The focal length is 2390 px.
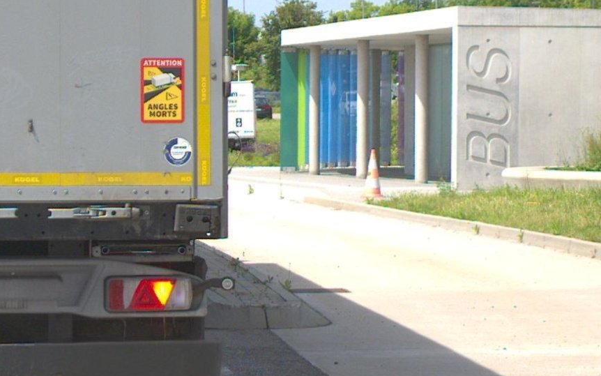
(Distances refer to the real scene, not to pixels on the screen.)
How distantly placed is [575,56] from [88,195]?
106 ft

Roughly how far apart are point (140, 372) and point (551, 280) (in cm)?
1235

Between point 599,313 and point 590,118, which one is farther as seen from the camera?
point 590,118

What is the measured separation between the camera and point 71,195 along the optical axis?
8.94 metres

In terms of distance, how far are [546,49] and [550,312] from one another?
2305 centimetres

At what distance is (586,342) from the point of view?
51.0 ft

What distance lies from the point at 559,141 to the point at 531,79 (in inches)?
45.6

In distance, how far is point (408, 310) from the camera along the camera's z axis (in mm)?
18350

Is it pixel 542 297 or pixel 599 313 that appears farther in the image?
pixel 542 297

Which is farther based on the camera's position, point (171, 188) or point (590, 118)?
point (590, 118)

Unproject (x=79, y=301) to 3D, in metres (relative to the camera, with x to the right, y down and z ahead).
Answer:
(-0.86, 0.44, 9.22)

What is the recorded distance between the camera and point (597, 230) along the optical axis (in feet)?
86.2

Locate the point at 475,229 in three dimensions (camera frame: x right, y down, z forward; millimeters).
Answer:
(2194, 519, 30078)

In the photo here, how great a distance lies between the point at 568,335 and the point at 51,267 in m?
5.49

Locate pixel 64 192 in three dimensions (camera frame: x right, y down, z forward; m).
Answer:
(-0.88, 0.02, 8.93)

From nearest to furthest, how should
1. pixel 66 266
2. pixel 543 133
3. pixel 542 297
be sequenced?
1. pixel 66 266
2. pixel 542 297
3. pixel 543 133

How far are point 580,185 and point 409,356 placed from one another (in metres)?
19.9

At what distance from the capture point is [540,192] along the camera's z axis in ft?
112

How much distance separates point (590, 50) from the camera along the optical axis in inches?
1606

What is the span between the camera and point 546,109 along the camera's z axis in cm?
4066

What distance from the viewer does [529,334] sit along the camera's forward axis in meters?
16.2

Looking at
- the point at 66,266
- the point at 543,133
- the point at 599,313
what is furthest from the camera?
the point at 543,133

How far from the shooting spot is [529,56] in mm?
40606
